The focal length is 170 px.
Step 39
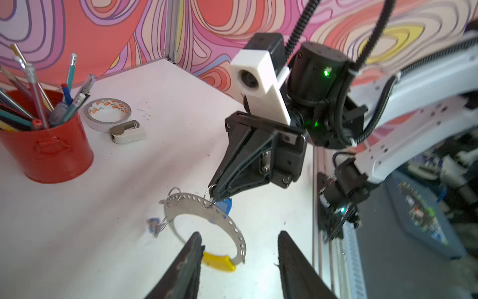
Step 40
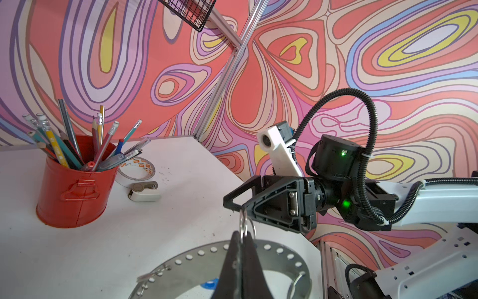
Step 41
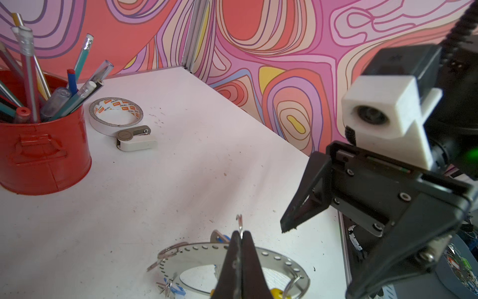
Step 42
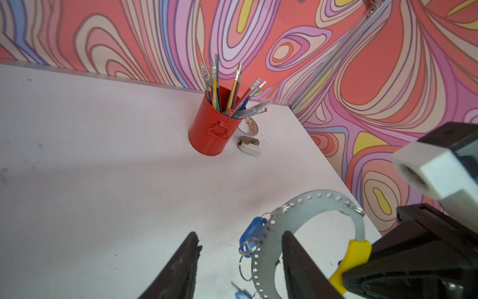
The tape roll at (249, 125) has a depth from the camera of 53.3 centimeters.
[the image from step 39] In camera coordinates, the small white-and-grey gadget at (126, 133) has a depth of 37.7 centimeters.
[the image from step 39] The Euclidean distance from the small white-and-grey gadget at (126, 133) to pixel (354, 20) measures 68.9 centimeters.
